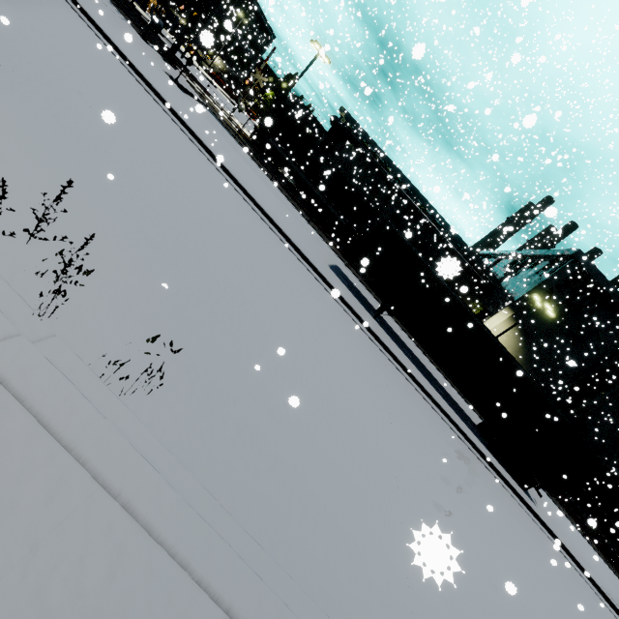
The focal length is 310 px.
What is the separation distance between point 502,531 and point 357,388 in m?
6.63

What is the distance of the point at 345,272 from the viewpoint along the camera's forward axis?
850 inches

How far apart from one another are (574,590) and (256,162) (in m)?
27.1

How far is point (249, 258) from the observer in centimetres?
866

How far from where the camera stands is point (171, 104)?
13156 millimetres

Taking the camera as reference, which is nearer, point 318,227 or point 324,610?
point 324,610

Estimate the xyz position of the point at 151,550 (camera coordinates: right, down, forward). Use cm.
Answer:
(-115, 175, 224)

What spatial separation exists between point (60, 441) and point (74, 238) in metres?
2.98

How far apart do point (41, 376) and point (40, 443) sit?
0.53m

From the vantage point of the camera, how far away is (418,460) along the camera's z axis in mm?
8102

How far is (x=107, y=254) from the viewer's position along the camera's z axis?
173 inches

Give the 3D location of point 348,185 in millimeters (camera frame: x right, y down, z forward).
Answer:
(3324, -10547, 26266)

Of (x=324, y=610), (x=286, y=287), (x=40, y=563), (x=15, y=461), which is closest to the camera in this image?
(x=40, y=563)

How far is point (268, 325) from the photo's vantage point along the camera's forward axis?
6770 mm

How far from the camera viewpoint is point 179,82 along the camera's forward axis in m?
19.8

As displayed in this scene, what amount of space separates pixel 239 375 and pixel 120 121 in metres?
8.03

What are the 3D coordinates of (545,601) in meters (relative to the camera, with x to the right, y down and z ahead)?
(6.34, 7.82, 8.30)

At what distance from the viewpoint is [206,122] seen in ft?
56.8

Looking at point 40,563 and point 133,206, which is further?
point 133,206

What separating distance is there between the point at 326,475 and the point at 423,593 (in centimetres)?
225

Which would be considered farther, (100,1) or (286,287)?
(100,1)

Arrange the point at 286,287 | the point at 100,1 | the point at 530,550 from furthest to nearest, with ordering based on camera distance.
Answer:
1. the point at 100,1
2. the point at 530,550
3. the point at 286,287

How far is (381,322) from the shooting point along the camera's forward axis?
16.7 meters
